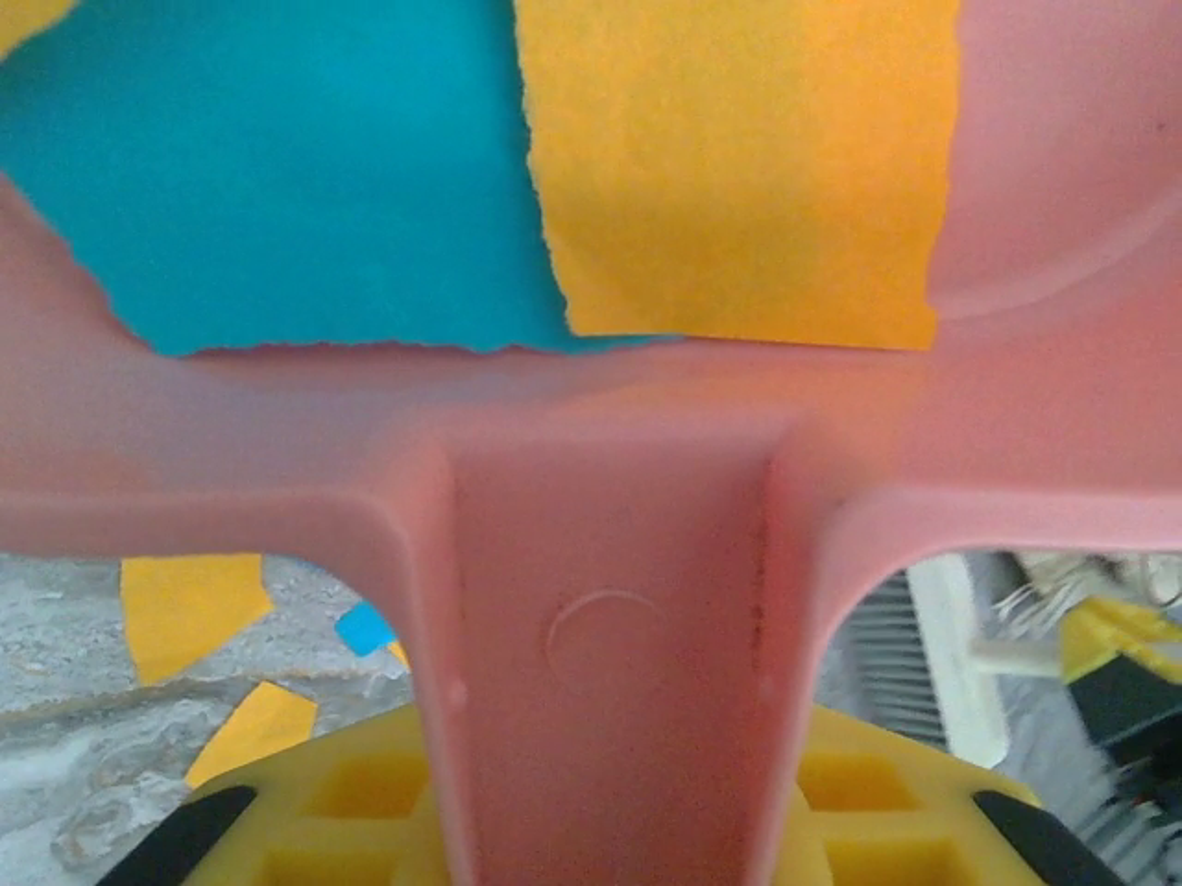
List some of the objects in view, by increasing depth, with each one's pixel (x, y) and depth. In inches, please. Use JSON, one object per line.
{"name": "orange paper piece", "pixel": [178, 611], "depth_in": 13.1}
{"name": "orange paper piece", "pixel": [270, 720], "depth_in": 13.5}
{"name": "blue paper piece", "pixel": [362, 630], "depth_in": 14.7}

